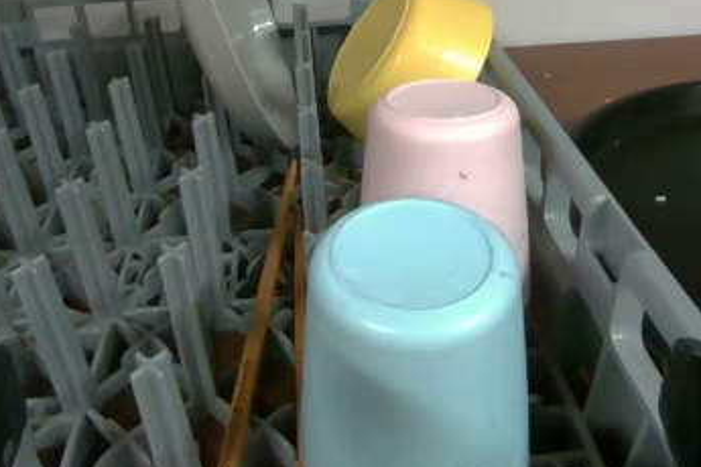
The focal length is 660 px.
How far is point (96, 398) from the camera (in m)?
0.278
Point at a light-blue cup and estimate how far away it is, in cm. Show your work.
Position in the image: (415, 439)
Edge pixels: (305, 354), (525, 354)
Size in the image = 525 - 305 = 220 px
Actual size ≈ 5.8 cm
Distance from the camera = focal length · actual size / size in the image = 660 · 5.8 / 220 = 17.4 cm
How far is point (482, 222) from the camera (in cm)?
19.0
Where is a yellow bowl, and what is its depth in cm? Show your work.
Position in the image: (419, 35)
Edge pixels: (329, 86), (486, 3)
Size in the image = √((486 - 329)² + (86 - 3)²) = 178 px
Actual size ≈ 10.6 cm
Distance from the camera = focal length · actual size / size in the image = 660 · 10.6 / 178 = 39.3 cm
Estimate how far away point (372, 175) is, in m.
0.254
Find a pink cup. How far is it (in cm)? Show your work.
Position in the image: (441, 147)
Edge pixels: (362, 187), (523, 187)
Size in the image = 523 - 362 = 161 px
Actual size ≈ 6.0 cm
Distance from the camera = focal length · actual size / size in the image = 660 · 6.0 / 161 = 24.6 cm
